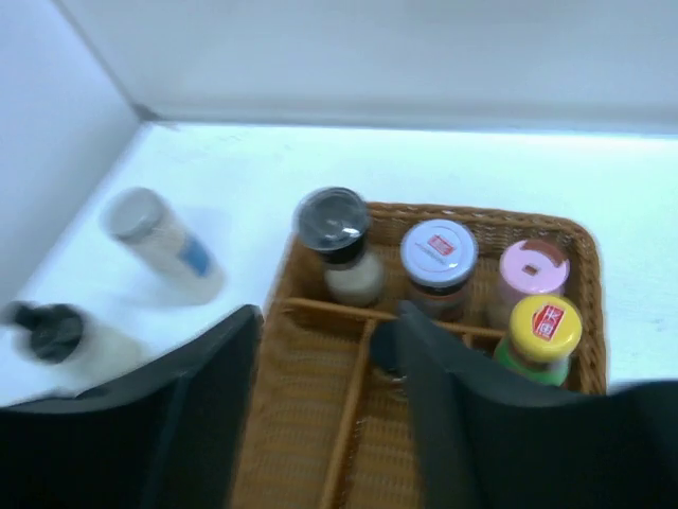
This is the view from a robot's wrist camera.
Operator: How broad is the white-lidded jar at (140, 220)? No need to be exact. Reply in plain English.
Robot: About 55 mm.
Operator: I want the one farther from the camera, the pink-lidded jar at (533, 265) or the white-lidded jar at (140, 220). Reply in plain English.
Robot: The white-lidded jar is further.
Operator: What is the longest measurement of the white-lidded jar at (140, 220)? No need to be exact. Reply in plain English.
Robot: Roughly 153 mm at its longest.
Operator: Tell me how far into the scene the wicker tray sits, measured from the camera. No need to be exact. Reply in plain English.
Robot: I'd estimate 357 mm.
